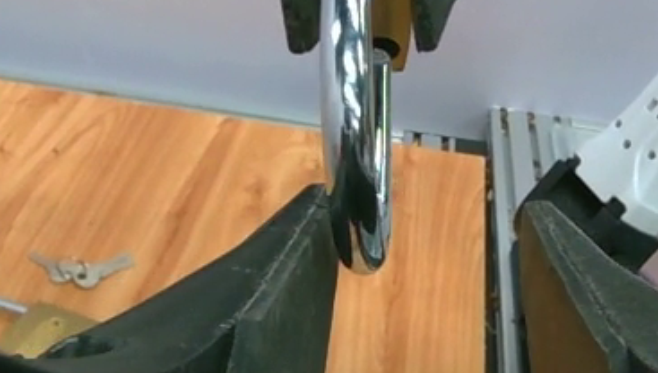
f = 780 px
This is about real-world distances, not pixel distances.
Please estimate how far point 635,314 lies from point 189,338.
About 0.048 meters
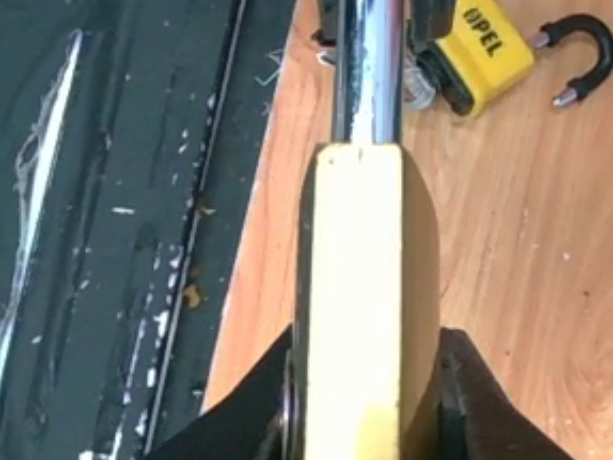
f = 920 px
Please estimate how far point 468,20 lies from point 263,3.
About 0.094 meters
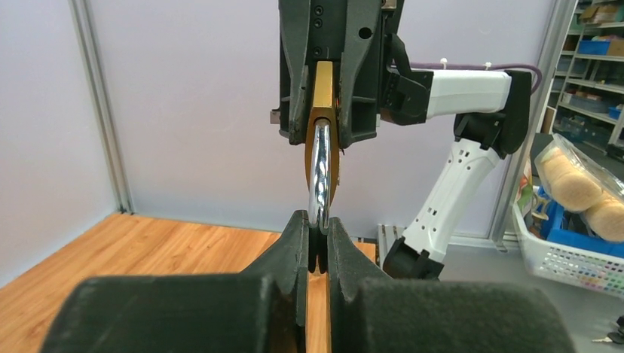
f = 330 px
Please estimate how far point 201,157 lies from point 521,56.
About 0.777 meters
